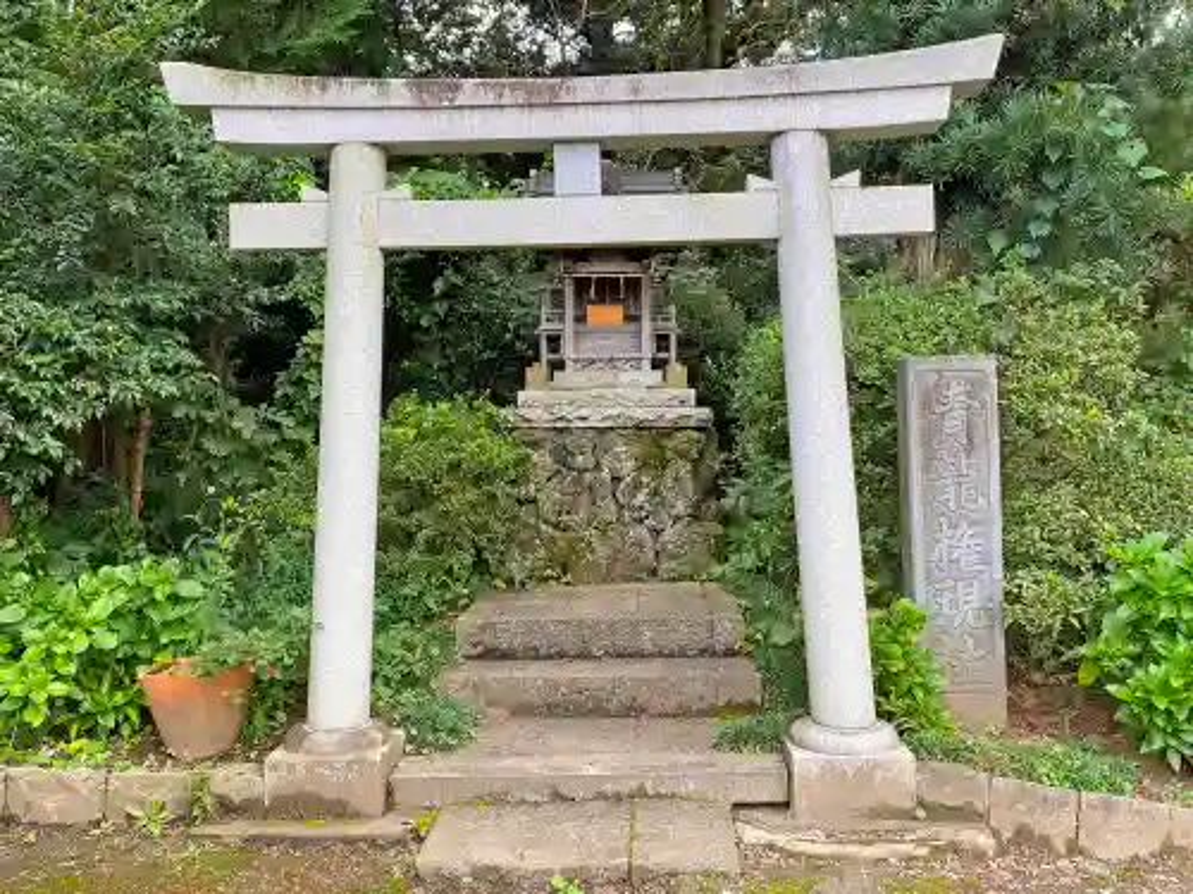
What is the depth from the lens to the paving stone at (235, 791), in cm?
371.3
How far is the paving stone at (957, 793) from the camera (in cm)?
363.4
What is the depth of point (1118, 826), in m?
3.490
